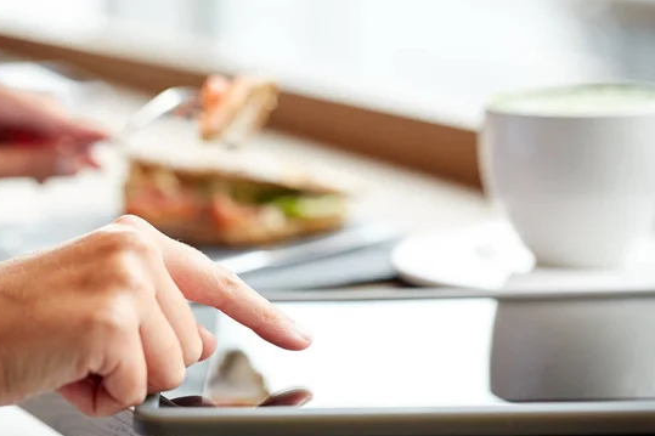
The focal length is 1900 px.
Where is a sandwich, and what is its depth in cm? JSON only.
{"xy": [233, 200], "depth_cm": 120.6}
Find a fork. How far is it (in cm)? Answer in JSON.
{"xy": [161, 109], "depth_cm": 127.9}
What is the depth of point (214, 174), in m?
1.20
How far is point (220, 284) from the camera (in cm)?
86.5
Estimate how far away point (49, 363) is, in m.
0.83
